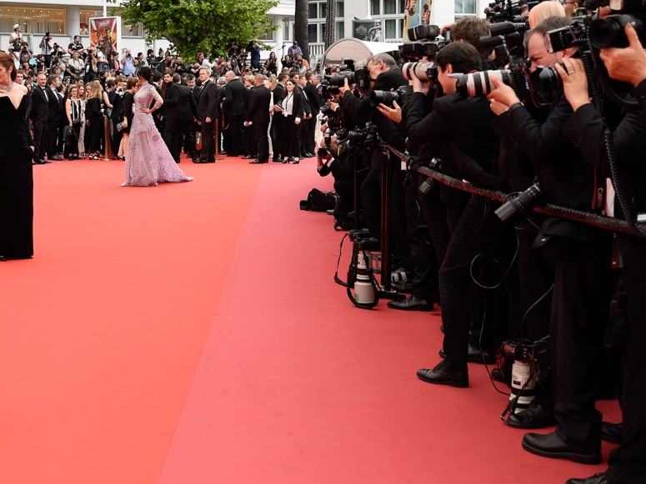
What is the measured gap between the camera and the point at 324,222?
43.5 ft

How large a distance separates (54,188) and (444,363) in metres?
12.6

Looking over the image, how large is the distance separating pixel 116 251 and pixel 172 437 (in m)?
5.98

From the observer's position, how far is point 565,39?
3.87m

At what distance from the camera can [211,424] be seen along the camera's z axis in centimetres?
525

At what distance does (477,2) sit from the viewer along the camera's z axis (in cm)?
5303

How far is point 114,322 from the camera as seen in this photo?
752 cm

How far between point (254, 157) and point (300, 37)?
48.5 feet

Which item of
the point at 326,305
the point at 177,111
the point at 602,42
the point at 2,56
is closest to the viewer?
the point at 602,42

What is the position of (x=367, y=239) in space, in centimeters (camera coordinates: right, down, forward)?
(38, -2, 914)

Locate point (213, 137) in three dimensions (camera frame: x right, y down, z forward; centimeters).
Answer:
(-247, -237, 2360)

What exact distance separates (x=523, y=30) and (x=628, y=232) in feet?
7.84

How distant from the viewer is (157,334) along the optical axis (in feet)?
23.6

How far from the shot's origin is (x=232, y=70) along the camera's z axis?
27.3m

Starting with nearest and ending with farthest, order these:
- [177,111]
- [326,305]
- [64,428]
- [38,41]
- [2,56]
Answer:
[64,428]
[326,305]
[2,56]
[177,111]
[38,41]

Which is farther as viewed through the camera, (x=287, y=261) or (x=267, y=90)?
(x=267, y=90)

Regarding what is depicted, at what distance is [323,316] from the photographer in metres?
7.79

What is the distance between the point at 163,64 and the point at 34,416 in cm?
2123

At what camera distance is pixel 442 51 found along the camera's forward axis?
235 inches

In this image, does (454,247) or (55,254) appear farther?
(55,254)

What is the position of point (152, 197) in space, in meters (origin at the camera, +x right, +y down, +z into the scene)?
(-2.63, -0.69, 16.09)

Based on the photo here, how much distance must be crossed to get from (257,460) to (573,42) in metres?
2.26

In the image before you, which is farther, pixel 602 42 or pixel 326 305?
pixel 326 305
